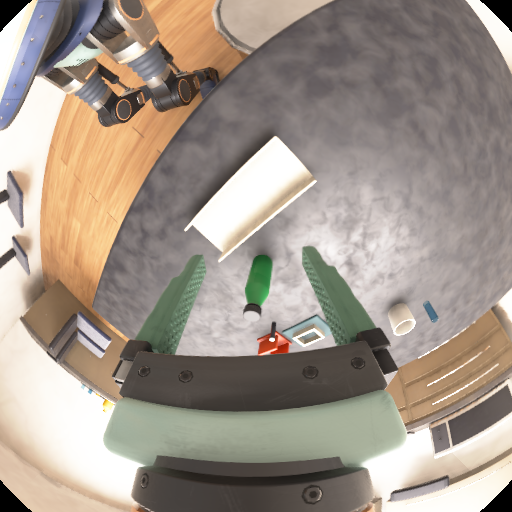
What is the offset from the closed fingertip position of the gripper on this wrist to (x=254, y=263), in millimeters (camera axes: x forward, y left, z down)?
(202, 0, 11)

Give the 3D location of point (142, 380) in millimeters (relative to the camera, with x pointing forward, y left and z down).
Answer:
(49, 35, 39)

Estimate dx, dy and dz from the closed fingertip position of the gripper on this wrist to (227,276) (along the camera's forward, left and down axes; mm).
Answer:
(265, 58, 41)

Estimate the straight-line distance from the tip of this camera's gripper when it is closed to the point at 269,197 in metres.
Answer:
0.189

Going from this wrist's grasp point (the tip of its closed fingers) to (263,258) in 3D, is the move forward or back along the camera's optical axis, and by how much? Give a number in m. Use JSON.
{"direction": "forward", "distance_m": 0.208}

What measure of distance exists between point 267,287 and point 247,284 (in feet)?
0.106

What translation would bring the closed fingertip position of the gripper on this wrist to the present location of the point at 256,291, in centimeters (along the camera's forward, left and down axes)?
(14.0, -0.3, 5.1)

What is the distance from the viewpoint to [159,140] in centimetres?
97.7

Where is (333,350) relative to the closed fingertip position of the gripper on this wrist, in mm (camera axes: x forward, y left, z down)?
(-111, -27, 27)

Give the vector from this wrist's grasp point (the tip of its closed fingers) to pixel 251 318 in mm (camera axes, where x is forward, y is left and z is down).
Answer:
(117, 4, 87)

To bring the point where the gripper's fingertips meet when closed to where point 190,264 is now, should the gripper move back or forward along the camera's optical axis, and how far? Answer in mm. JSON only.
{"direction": "back", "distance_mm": 20}

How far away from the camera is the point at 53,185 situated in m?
1.209

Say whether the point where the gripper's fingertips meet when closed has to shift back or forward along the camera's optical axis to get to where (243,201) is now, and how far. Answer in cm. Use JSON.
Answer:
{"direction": "forward", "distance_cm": 16.9}

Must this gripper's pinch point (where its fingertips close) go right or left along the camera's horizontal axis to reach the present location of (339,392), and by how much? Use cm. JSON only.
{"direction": "right", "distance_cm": 2.5}

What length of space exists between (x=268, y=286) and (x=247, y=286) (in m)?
0.034

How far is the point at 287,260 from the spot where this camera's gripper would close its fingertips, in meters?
0.231

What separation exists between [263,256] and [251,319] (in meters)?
0.133

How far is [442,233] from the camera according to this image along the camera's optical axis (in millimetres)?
300

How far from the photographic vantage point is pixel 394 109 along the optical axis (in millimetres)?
212

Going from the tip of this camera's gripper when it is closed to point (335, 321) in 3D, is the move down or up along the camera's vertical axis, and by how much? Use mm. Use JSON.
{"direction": "down", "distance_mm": 29}
